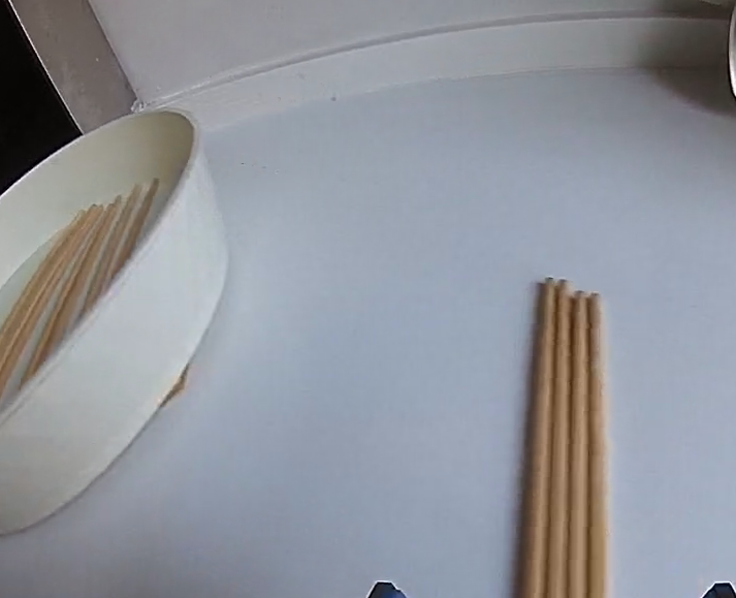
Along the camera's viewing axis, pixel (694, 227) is 28 cm out.
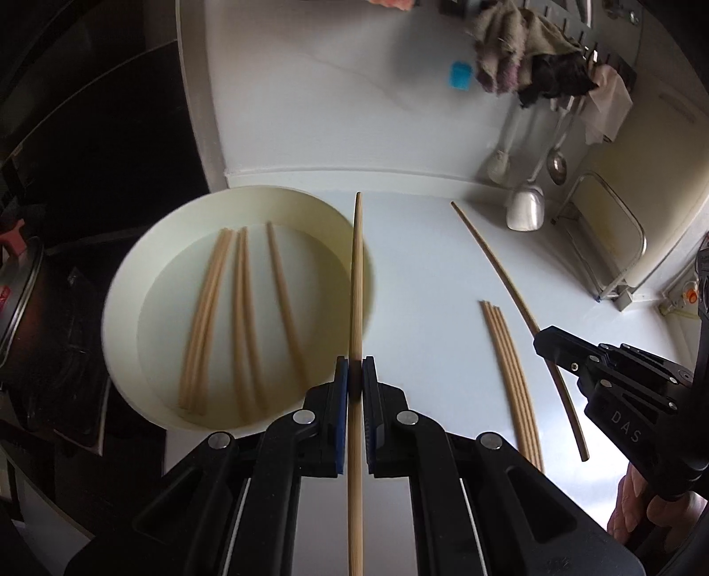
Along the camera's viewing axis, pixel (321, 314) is 28 cm out.
